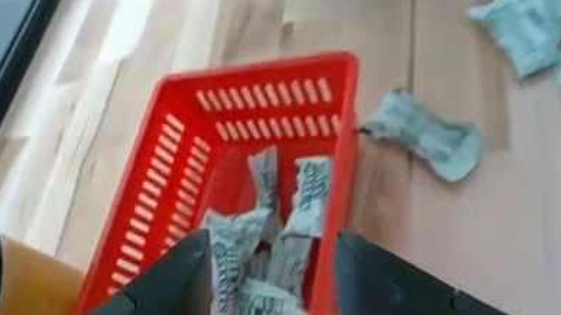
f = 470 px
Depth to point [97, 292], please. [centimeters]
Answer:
Around 20.5 cm.
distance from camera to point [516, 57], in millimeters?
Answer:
I'd say 240 mm.
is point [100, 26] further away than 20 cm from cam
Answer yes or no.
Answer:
Yes
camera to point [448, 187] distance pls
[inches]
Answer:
8.9 in or so.
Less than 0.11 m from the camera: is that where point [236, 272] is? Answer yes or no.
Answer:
No
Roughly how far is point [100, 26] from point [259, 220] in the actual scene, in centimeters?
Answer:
About 29.1 cm.
